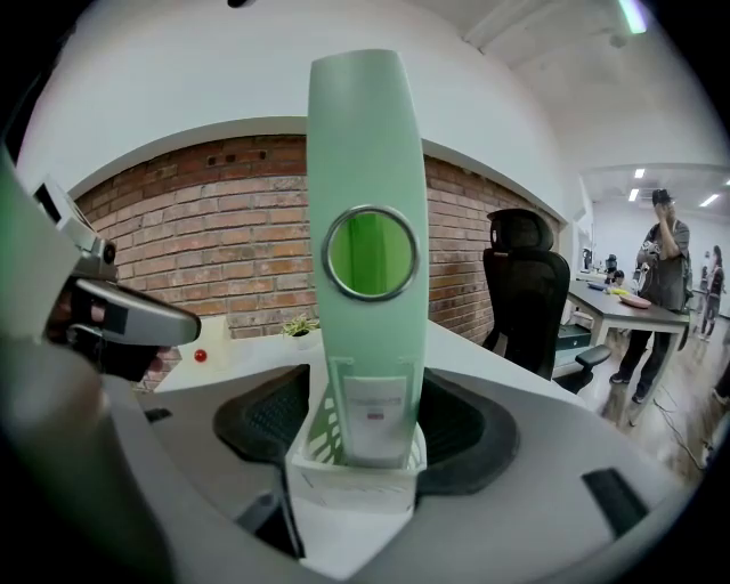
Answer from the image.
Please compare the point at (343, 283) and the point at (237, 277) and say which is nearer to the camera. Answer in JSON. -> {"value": "point at (343, 283)"}
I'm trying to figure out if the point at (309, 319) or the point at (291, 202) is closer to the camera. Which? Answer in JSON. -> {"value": "point at (291, 202)"}
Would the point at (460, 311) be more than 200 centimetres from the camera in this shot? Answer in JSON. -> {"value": false}
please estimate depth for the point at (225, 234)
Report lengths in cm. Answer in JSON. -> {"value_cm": 48}
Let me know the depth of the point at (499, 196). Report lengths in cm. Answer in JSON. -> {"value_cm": 88}
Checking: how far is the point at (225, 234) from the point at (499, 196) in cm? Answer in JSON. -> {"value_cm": 148}
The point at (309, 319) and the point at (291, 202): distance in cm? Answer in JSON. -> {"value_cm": 43}
